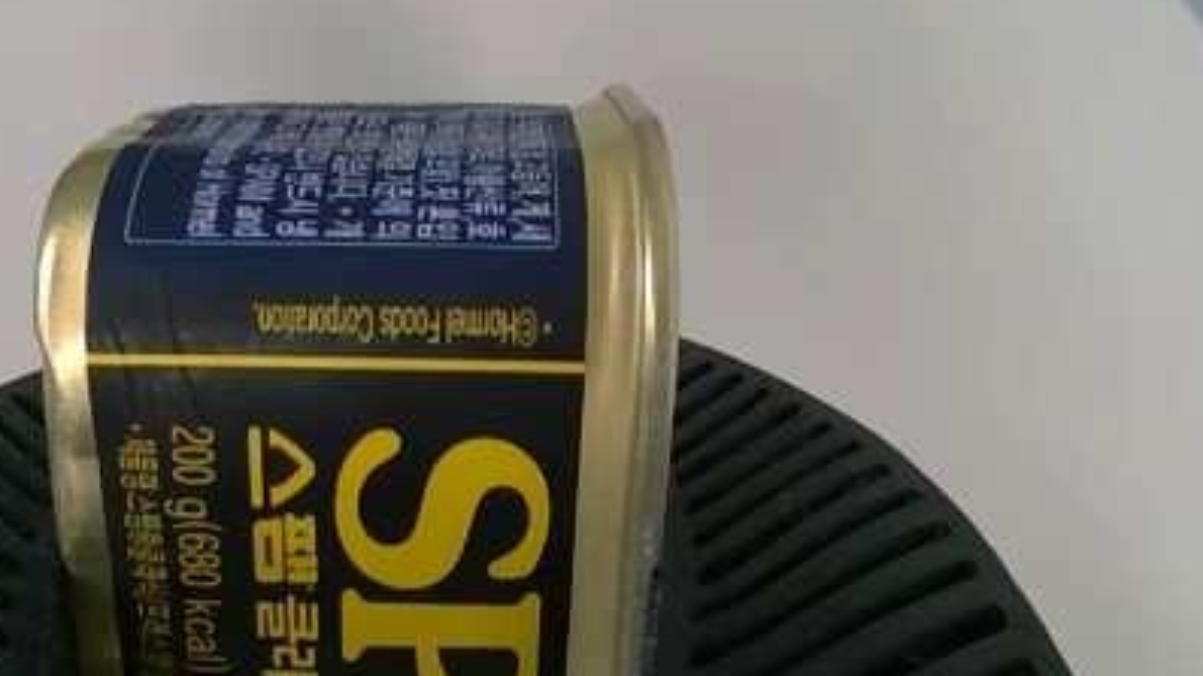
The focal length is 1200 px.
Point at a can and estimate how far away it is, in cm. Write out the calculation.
Location: (343, 580)
Opposite edges: (74, 577), (649, 577)
Size in the image = 649 - 74 = 575 px
Actual size: about 4.4 cm
Distance = focal length * actual size / size in the image = 1200 * 4.4 / 575 = 9.2 cm
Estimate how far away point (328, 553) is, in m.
0.091
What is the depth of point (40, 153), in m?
0.319
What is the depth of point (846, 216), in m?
0.323
